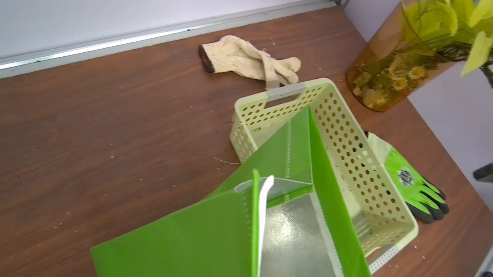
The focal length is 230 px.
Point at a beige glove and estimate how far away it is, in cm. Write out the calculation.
Pixel: (230, 55)
Endpoints: (199, 47), (297, 75)
Size in pixels = √((297 - 199)² + (75 - 47)²) = 102 px
Physical size ≈ 20.9 cm
Distance = focal length × physical size / size in pixels = 230 × 20.9 / 102 = 47.1 cm
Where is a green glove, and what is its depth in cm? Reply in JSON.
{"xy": [423, 197], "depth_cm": 50.0}
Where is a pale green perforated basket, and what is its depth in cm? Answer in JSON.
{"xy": [383, 220], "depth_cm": 42.8}
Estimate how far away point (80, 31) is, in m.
0.385
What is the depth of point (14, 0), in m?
0.309
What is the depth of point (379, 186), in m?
0.417
